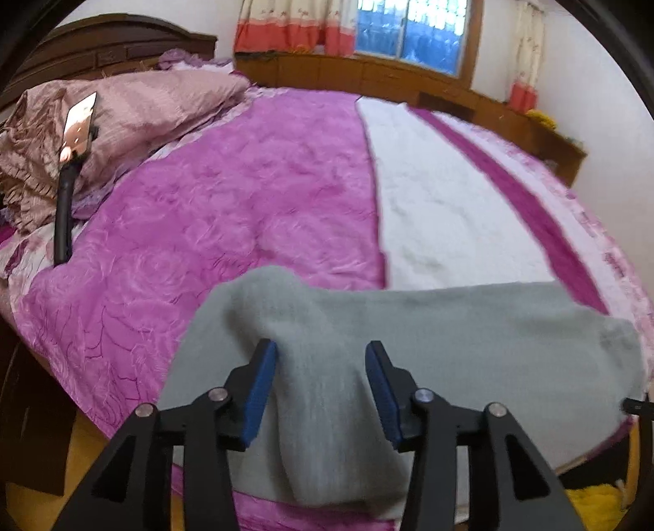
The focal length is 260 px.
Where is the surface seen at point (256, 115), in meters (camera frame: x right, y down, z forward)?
(-0.199, -0.442, 0.633)

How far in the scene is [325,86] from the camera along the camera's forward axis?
188.3 cm

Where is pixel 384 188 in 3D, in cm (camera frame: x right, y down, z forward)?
(8.5, -11.4, 35.8)

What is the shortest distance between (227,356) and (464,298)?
0.189 m

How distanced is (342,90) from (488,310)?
2.355 m

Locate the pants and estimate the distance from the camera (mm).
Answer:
(453, 329), 176 mm

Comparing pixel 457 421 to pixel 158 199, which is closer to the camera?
pixel 457 421

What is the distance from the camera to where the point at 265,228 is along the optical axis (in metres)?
0.245

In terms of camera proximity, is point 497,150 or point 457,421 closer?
point 457,421

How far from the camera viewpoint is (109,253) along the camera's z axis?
0.631 feet

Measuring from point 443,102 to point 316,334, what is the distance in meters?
2.586

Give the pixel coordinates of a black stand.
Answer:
(64, 208)

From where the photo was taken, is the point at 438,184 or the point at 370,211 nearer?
the point at 370,211

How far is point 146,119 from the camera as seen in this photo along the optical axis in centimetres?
33.3

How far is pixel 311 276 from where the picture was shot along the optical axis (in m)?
0.205

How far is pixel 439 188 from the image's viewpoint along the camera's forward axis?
1.272 feet

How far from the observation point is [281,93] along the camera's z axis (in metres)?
1.131

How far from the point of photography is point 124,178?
30.4 centimetres

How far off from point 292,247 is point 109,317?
16.7cm
